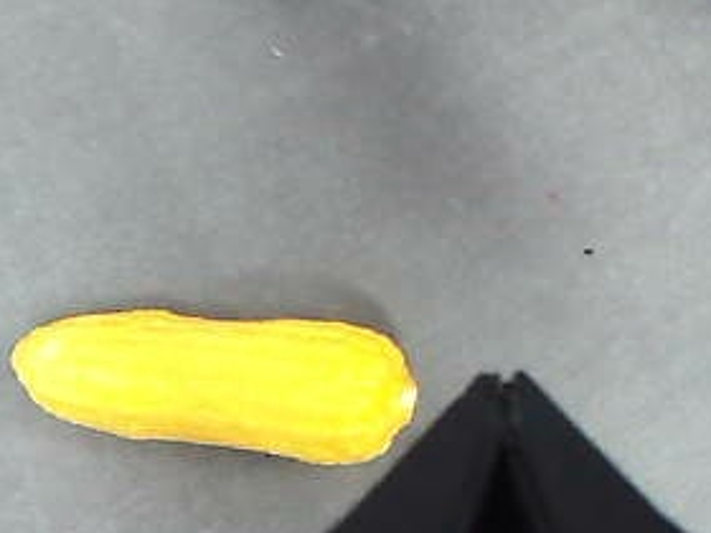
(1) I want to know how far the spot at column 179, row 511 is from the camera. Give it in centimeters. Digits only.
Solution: 41.2
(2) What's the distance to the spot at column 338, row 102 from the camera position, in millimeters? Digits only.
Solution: 440
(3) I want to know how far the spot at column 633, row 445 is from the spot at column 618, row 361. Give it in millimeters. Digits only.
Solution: 29
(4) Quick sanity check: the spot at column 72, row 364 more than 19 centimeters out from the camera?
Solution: Yes
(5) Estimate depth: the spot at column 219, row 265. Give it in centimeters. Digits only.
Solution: 43.1
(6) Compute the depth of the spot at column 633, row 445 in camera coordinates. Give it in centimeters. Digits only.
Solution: 38.8
